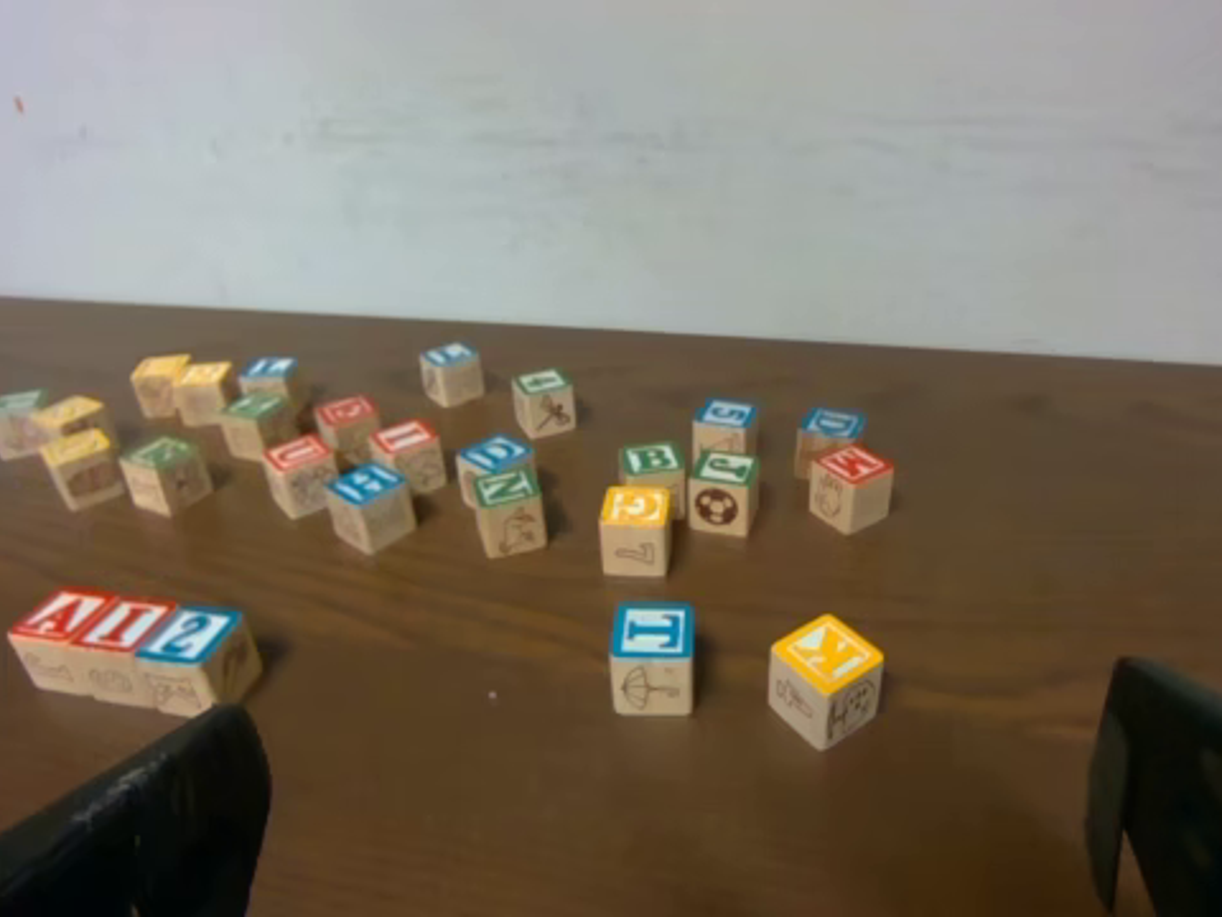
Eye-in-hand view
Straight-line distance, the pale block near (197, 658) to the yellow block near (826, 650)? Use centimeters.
23.2 cm.
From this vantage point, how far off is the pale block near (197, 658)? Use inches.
12.0 in.
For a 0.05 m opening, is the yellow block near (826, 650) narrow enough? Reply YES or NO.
YES.
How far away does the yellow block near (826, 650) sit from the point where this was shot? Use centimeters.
29.9 cm.
